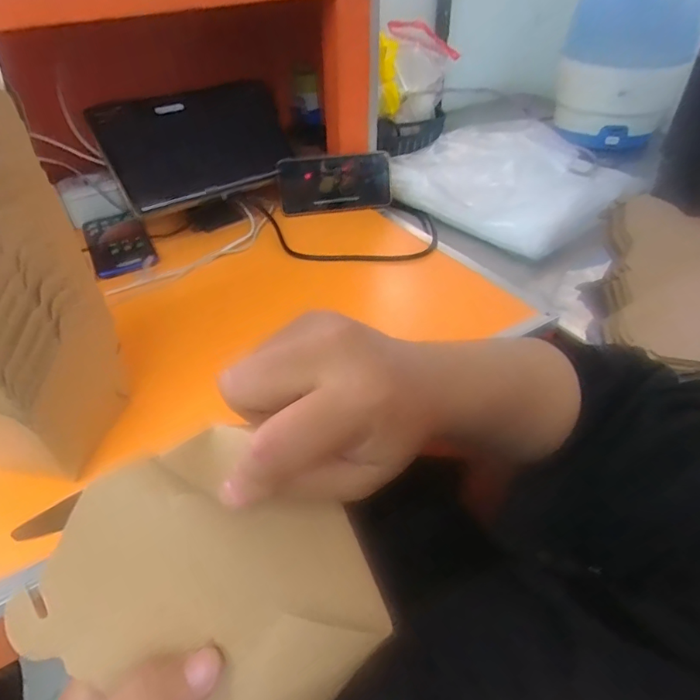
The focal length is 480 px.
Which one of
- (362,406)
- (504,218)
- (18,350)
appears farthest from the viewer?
(504,218)

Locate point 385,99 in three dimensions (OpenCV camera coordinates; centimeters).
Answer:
(6.2, -44.1, 83.7)

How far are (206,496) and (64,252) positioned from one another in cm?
23.1

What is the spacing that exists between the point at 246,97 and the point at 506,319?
49.3 cm

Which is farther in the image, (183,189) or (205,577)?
(183,189)

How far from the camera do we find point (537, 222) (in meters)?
0.654

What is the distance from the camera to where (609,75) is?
33.80 inches

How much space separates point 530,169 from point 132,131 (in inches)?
22.49

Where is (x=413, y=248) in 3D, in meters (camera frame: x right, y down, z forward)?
(0.086, -0.136, 0.639)

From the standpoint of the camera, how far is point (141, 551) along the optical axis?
171 millimetres

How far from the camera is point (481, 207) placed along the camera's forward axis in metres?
0.688

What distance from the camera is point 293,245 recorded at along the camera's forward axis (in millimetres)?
655

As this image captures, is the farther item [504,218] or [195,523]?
[504,218]

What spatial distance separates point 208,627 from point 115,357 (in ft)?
0.899

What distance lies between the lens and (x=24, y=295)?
29.3 centimetres

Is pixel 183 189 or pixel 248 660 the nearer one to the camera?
pixel 248 660

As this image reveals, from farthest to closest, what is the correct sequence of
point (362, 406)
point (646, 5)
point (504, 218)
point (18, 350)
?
point (646, 5)
point (504, 218)
point (18, 350)
point (362, 406)

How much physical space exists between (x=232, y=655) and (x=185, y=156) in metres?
0.705

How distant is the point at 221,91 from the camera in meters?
0.689

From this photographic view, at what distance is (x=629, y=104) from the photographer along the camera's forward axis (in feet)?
2.741

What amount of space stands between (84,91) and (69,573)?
0.729 metres

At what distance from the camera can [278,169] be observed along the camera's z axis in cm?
70.1

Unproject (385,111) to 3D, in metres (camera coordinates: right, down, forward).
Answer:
(0.063, -0.426, 0.851)
